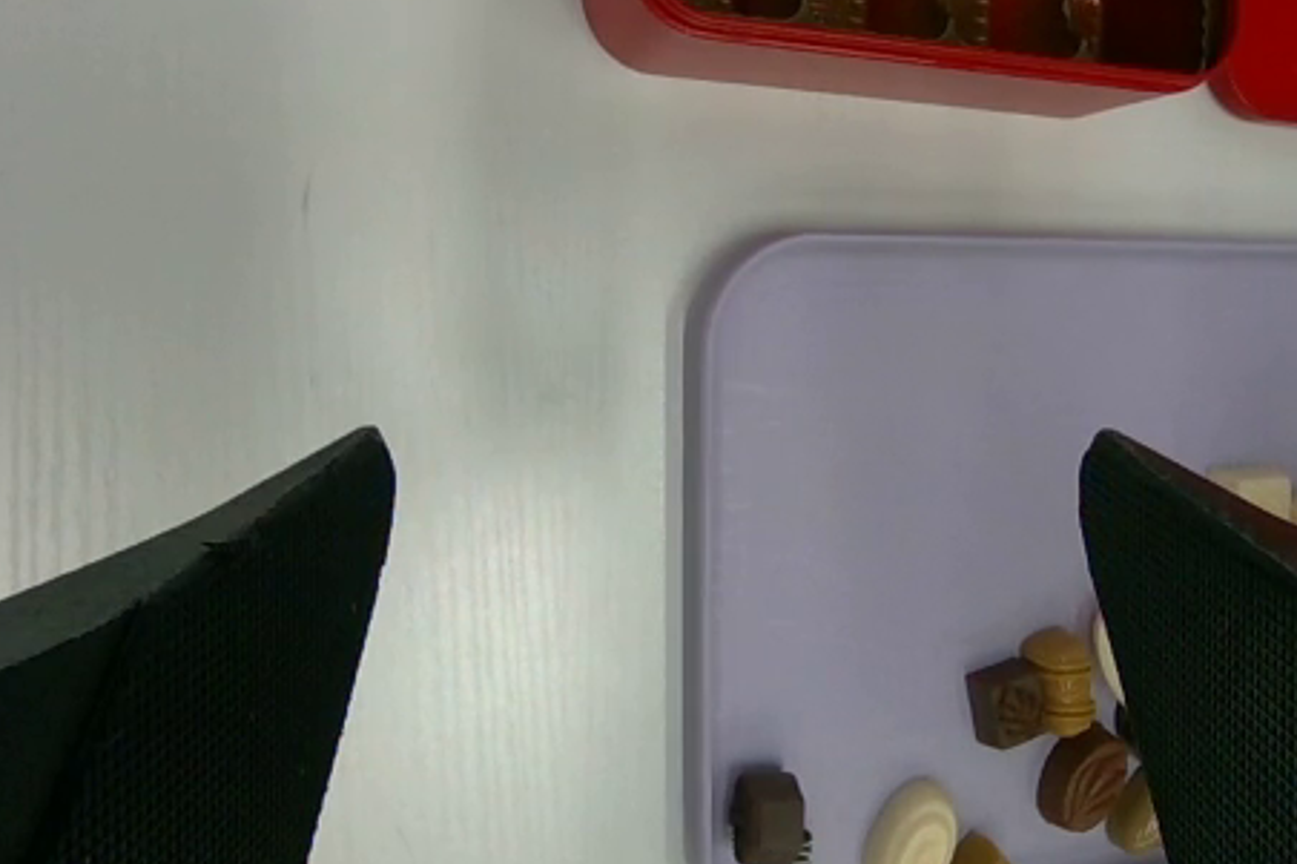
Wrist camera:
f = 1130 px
**Question:** If you start at the lilac tray seen at (x=902, y=394) and move toward the brown oval sweet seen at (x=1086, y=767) in the picture, do you go down or up?
**Answer:** Down

**Question:** With the gripper camera view in mind, would the brown oval sweet be narrower than 4 cm?
**Answer:** Yes

**Question:** For the brown oval sweet to end up horizontally centred in the image, which way sideways does it need to move?
**Answer:** Left

**Question:** If we moved the lilac tray seen at (x=902, y=394) instead of the camera, which way sideways would it need to go to be horizontally centred in the photo?
**Answer:** Left

